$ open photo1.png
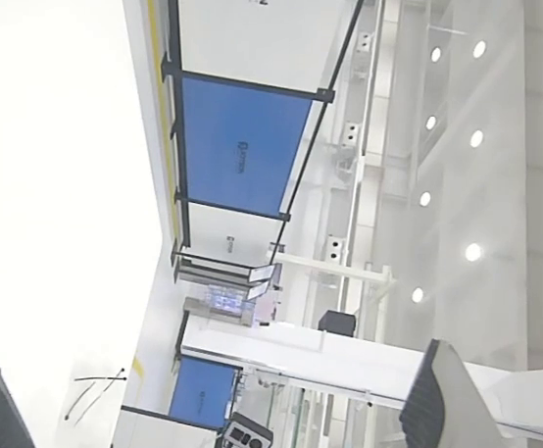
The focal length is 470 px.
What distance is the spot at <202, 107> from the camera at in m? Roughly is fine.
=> 2.9 m
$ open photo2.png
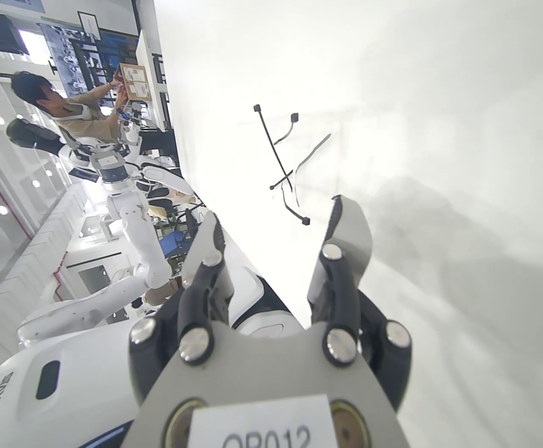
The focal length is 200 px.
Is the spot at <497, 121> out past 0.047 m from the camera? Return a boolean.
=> True
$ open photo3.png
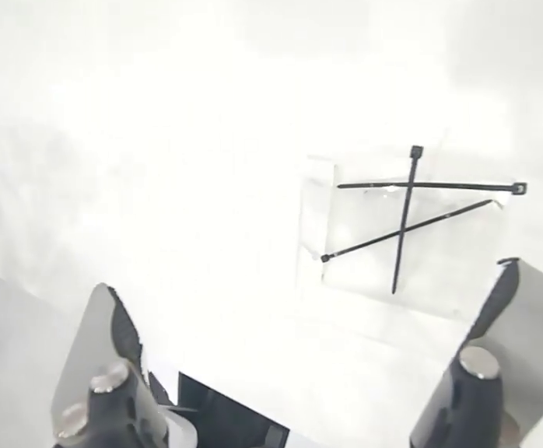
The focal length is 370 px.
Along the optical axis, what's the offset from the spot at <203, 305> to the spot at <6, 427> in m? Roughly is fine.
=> 2.2 m
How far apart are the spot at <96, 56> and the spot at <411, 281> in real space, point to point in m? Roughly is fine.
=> 0.3 m
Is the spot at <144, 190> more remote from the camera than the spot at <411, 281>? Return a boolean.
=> True
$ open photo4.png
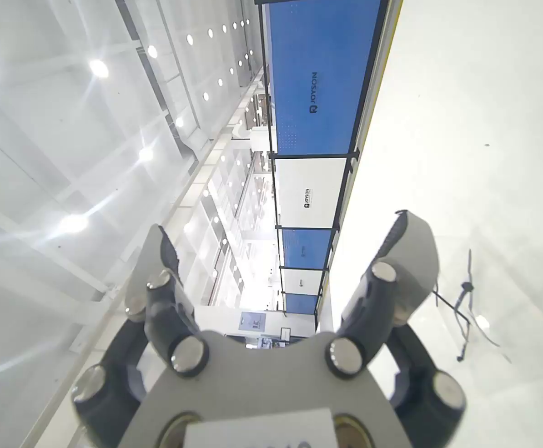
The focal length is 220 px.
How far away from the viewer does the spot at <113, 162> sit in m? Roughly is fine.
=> 3.0 m
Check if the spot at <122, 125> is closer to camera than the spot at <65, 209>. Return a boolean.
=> False
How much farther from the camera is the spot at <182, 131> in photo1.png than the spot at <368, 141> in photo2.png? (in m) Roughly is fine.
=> 2.9 m
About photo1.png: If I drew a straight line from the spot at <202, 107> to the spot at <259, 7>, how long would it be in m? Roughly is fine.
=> 0.7 m
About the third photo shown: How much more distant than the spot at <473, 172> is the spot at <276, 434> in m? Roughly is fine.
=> 0.6 m
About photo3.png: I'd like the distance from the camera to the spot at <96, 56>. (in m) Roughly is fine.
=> 0.3 m
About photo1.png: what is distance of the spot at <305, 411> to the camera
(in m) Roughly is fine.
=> 4.7 m
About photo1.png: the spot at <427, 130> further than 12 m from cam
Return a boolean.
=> False
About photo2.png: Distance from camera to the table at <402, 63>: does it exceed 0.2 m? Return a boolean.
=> False
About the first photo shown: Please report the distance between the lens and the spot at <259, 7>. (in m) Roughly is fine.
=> 2.3 m
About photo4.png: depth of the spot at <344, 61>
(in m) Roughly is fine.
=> 1.5 m
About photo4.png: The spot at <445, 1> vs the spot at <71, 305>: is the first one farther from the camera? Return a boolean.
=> False
